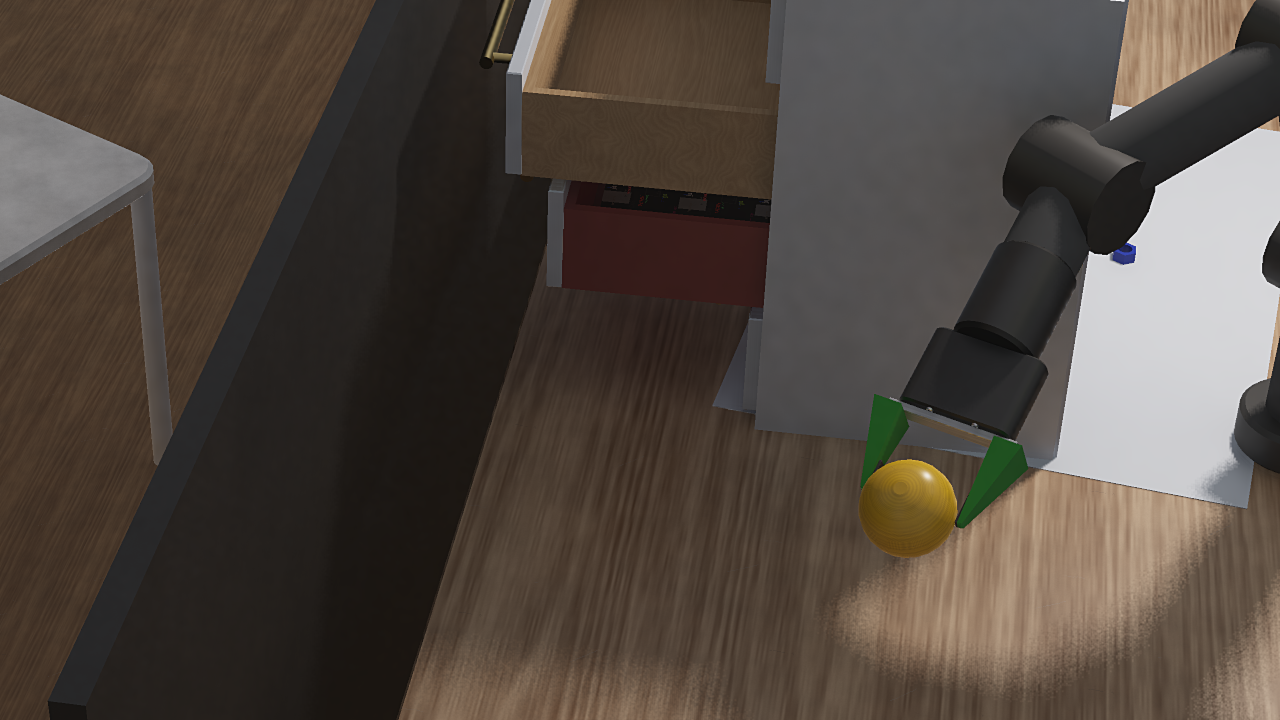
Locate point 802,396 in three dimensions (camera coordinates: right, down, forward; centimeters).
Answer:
(12.8, 2.9, 214.9)

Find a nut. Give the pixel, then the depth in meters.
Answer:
[1125, 254], 2.379 meters

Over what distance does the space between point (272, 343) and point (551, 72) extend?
0.51 meters

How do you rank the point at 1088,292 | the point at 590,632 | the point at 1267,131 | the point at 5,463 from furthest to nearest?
the point at 5,463
the point at 1267,131
the point at 1088,292
the point at 590,632

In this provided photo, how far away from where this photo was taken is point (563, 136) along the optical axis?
205.3cm

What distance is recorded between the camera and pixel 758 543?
6.759 feet

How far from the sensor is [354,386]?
1971 millimetres

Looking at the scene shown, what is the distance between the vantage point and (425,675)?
1.93 metres

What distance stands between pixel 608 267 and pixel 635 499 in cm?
18.2

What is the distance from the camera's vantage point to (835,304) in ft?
6.87

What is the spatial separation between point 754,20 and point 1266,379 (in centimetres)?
51.6

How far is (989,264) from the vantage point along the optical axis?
188.1 centimetres

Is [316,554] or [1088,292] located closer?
[316,554]

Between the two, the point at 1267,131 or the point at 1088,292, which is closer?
the point at 1088,292

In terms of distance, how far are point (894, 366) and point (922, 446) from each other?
8.1cm

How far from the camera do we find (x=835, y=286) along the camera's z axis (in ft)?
6.84

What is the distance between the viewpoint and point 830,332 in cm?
211.0

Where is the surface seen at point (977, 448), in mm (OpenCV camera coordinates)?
(268, 70, 2157)
